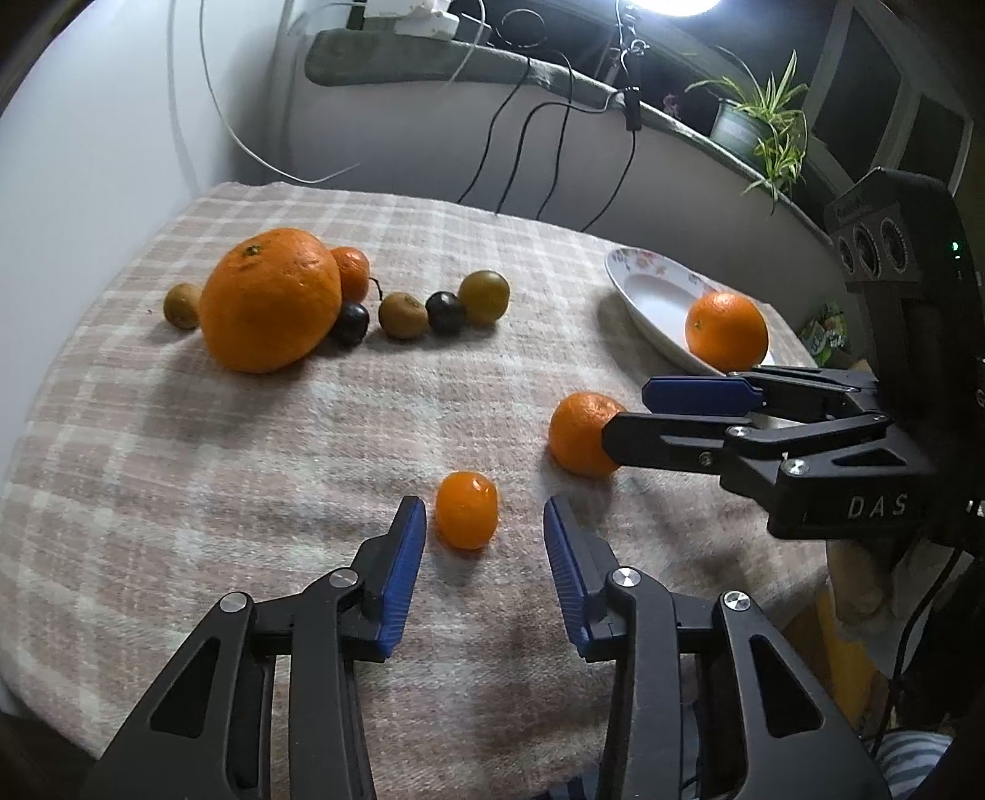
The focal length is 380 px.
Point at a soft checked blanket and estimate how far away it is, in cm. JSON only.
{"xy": [185, 462], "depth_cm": 12.0}
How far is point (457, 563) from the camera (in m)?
0.13
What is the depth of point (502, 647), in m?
0.11
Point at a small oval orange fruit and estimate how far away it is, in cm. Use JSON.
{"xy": [466, 509], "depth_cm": 12.9}
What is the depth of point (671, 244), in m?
0.56
